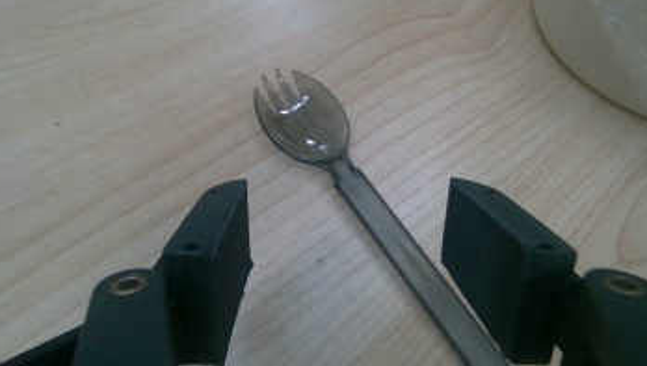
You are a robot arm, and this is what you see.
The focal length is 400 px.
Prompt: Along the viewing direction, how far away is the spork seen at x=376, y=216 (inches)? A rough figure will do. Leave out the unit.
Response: 6

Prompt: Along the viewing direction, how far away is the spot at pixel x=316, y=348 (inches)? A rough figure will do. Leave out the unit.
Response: 5

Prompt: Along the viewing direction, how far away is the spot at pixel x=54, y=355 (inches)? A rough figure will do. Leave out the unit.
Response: 2

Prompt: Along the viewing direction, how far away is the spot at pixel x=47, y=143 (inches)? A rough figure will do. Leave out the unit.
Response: 6

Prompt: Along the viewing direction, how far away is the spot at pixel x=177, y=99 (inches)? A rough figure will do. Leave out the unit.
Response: 6

